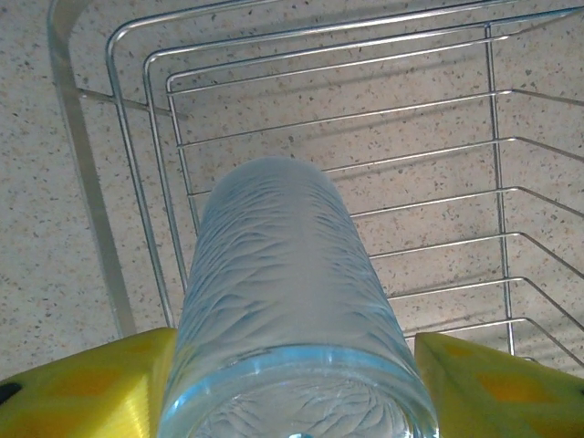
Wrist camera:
The depth at pixel (x=261, y=288) is 0.096 m.
Between pixel (x=432, y=55) and pixel (x=359, y=258), the distance is 0.184 m.
Between pixel (x=261, y=288) and pixel (x=34, y=300), the distance is 0.234 m.
